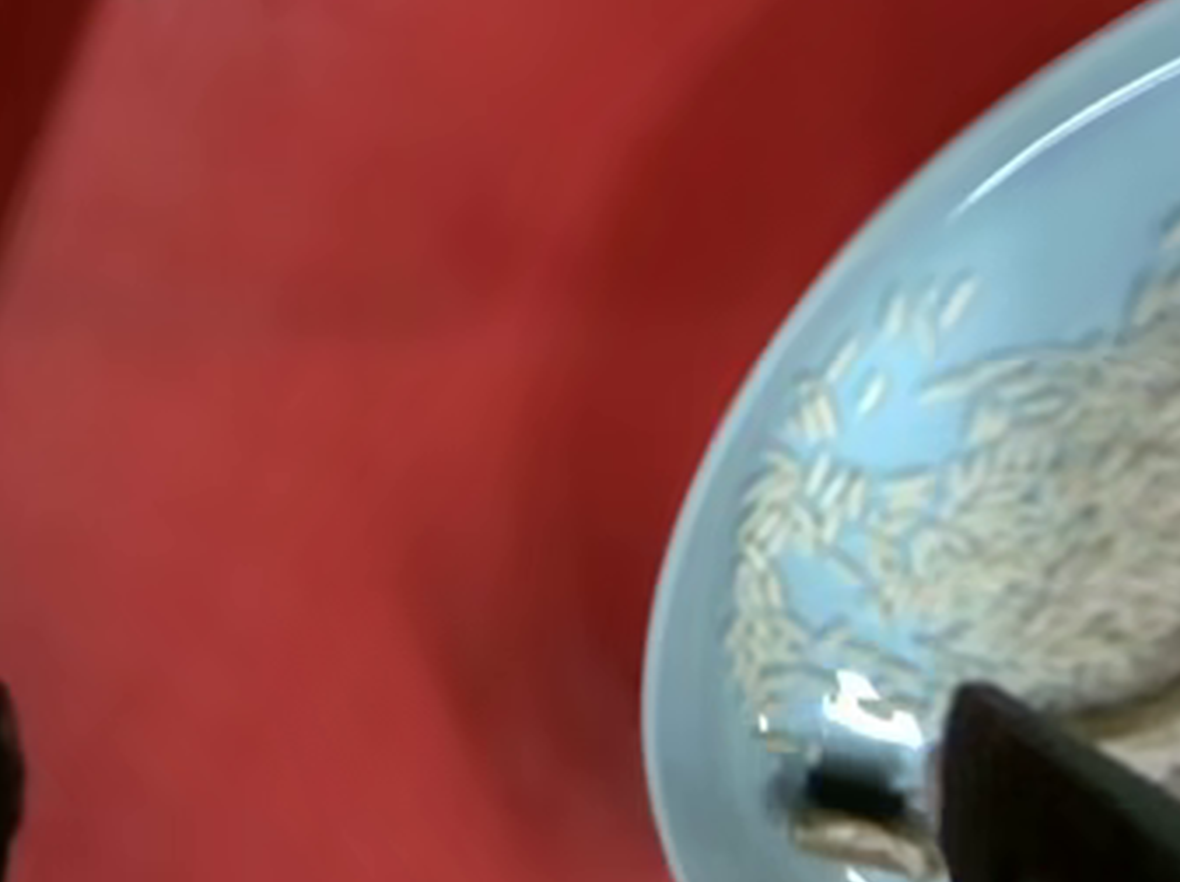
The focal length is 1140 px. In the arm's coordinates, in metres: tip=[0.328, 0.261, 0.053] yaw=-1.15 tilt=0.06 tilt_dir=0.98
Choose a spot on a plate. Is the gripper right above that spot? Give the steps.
Plate: at (1062, 243)
Where the gripper would land: (493, 399)
Offset right in the picture ≈ 0.070 m
Offset up in the picture ≈ 0.024 m
Picture right, in the arm's axes = (cos(yaw), sin(yaw)) = (cos(-1.15), sin(-1.15)) = (0.408, -0.913)
Picture up, in the arm's axes = (-sin(yaw), cos(yaw)) = (0.913, 0.408)
Move = offset right × picture right + offset up × picture up = 0.070 × (0.408, -0.913) + 0.024 × (0.913, 0.408) = (0.050, -0.054) m
Goal = tip + move = (0.328, 0.261) + (0.050, -0.054) = (0.378, 0.207) m
Length of the move = √(0.050² + (-0.054)²) = 0.074 m
Lined up (within 0.02 m)? 0.074 ≥ 0.02, so no
